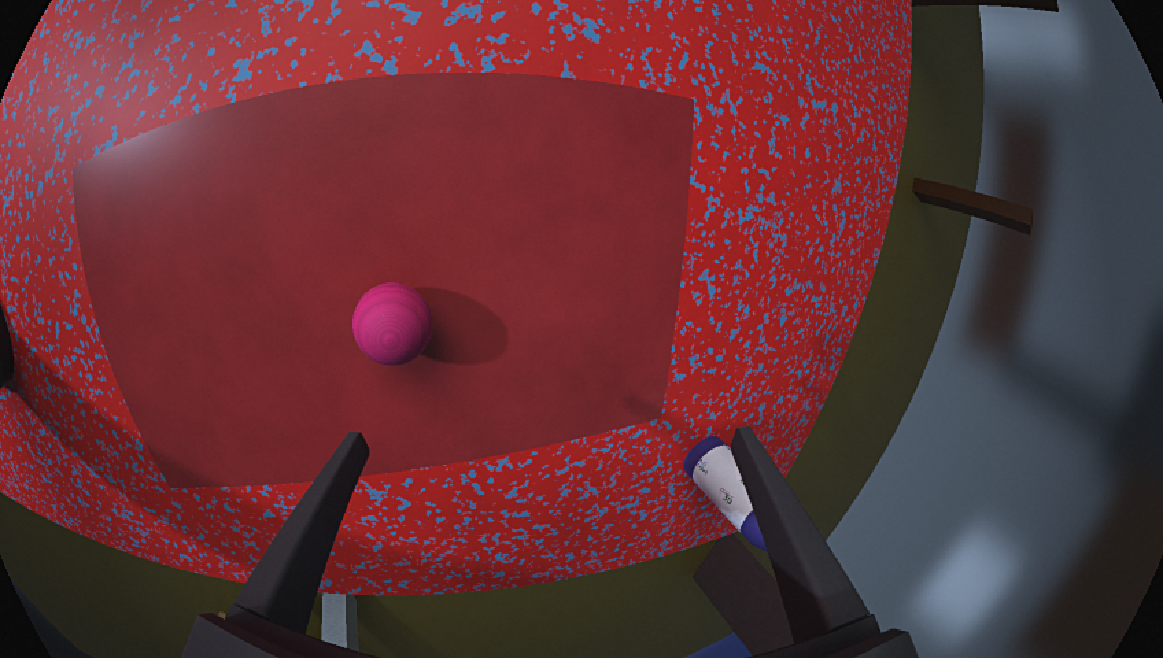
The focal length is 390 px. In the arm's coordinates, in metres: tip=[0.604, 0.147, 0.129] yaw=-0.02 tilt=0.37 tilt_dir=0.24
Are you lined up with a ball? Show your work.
Ball: at (392, 324)
Spot straight below the gripper: (477, 307)
Offset right in the picture ≈ -0.042 m
Offset up in the picture ≈ 0.013 m (measured in the arm's xy plane; from this camera angle, the point appears below the landing spot)
Picture right, in the arm's axes = (cos(yaw), sin(yaw)) = (cos(-0.02), sin(-0.02)) = (1.000, -0.020)
Picture up, in the arm's axes = (-sin(yaw), cos(yaw)) = (0.020, 1.000)
Move = offset right * picture right + offset up * picture up = -0.042 * (1.000, -0.020) + 0.013 * (0.020, 1.000) = (-0.042, 0.014) m
Target = tip + move = (0.604, 0.147) + (-0.042, 0.014) = (0.562, 0.161) m
Distance to move = sqrt((-0.042)^2 + 0.014^2) = 0.044 m
Lined up (within 0.02 m)? 0.044 >= 0.02, so no
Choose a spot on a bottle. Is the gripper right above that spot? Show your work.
Bottle: at (723, 485)
Spot straight below the gripper: (477, 307)
Offset right in the picture ≈ 0.163 m
Offset up in the picture ≈ -0.163 m
Picture right, in the arm's axes = (cos(yaw), sin(yaw)) = (cos(-0.02), sin(-0.02)) = (1.000, -0.020)
Picture up, in the arm's axes = (-sin(yaw), cos(yaw)) = (0.020, 1.000)
Move = offset right * picture right + offset up * picture up = 0.163 * (1.000, -0.020) + (-0.163) * (0.020, 1.000) = (0.160, -0.166) m
Target = tip + move = (0.604, 0.147) + (0.160, -0.166) = (0.764, -0.019) m
Distance to move = sqrt(0.160^2 + (-0.166)^2) = 0.231 m
Lined up (within 0.02 m)? 0.231 >= 0.02, so no
